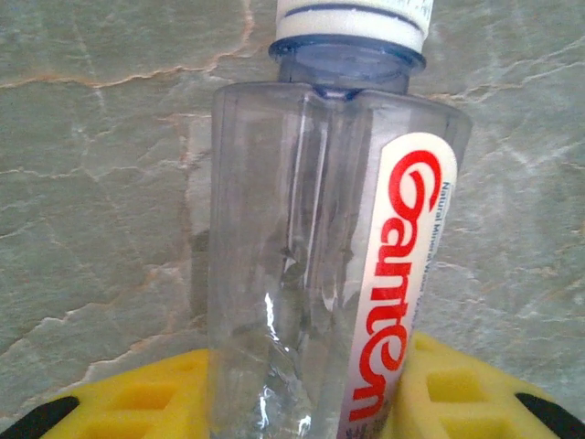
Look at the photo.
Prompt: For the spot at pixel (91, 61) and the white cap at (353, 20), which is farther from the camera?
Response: spot at pixel (91, 61)

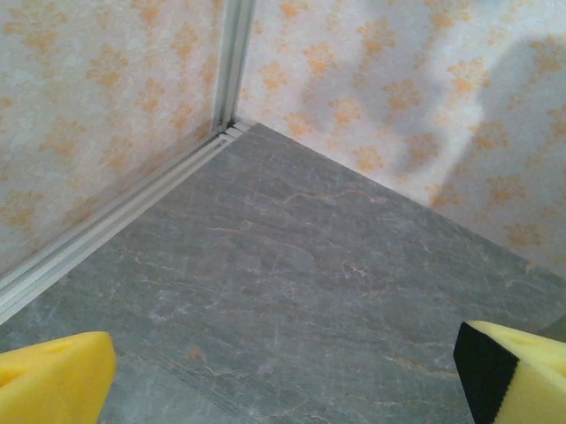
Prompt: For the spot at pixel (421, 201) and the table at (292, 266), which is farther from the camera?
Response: spot at pixel (421, 201)

